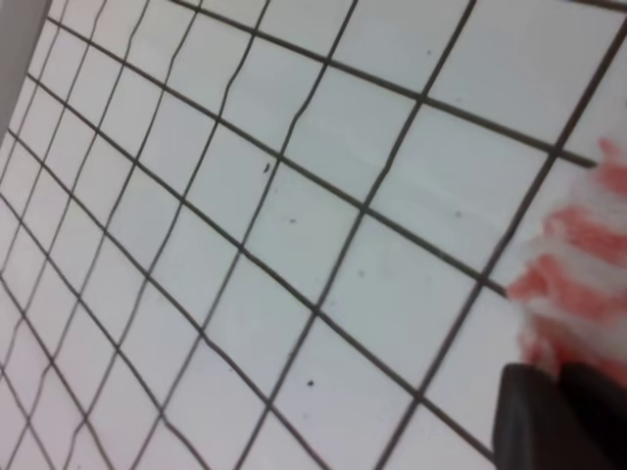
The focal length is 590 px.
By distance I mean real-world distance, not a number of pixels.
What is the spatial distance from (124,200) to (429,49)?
173mm

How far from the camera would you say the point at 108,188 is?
31.2 cm

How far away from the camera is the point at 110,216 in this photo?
30.5 centimetres

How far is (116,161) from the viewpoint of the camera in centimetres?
31.0

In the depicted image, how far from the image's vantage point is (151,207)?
28.2 centimetres

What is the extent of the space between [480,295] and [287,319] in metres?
0.07

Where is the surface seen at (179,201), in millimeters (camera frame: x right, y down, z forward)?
(-55, -23, 267)

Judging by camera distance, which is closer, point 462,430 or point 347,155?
point 462,430

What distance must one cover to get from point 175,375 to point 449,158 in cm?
14.4

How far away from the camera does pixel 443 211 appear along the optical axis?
17.8 centimetres

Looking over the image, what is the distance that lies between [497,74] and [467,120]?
1.5 centimetres

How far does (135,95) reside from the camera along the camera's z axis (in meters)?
0.31

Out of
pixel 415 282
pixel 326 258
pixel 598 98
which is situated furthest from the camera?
pixel 326 258

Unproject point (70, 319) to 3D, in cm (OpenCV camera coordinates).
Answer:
(-12.3, 3.5, 31.6)

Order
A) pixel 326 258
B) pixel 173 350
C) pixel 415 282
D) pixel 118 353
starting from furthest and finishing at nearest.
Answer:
pixel 118 353 > pixel 173 350 > pixel 326 258 > pixel 415 282

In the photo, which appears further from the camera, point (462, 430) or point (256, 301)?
point (256, 301)

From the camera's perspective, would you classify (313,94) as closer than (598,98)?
No

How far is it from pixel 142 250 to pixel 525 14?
0.621 feet

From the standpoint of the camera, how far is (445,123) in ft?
0.60

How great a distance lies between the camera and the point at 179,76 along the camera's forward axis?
283 mm

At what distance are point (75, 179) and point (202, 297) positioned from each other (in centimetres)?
14.0

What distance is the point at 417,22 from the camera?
7.70 inches

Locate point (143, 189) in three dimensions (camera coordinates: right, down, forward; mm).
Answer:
(-77, -31, 289)
